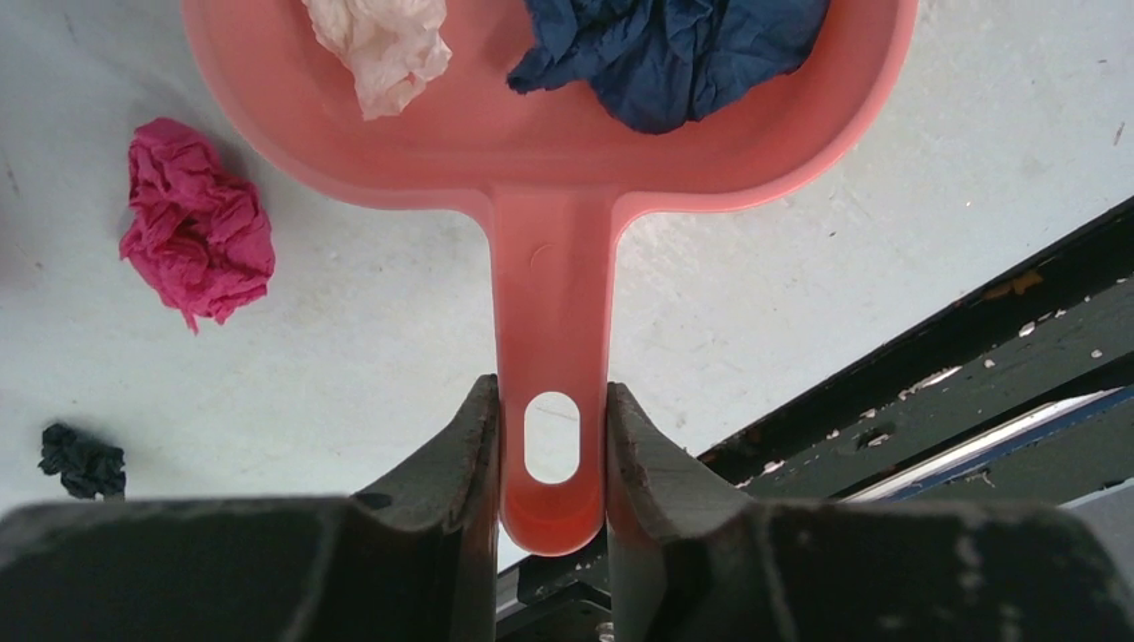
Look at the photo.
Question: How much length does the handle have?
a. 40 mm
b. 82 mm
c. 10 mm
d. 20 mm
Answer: b

